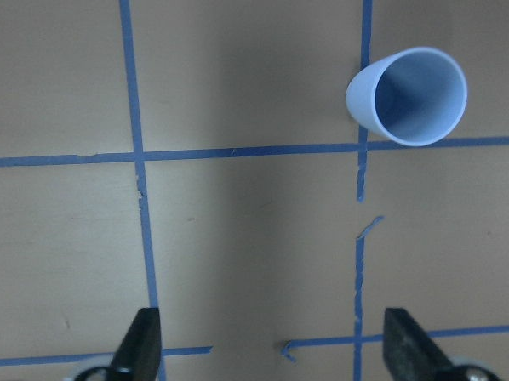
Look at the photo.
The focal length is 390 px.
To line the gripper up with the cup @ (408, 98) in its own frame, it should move 6.1 inches to the right and 4.4 inches up.
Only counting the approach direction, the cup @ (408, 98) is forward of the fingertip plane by 9.5 inches.
